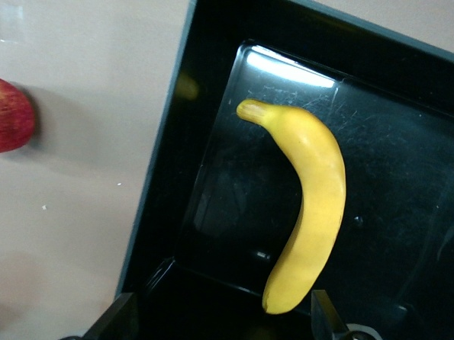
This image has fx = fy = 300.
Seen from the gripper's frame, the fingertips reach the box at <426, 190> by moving 165 mm right, 51 mm up and 91 mm forward.
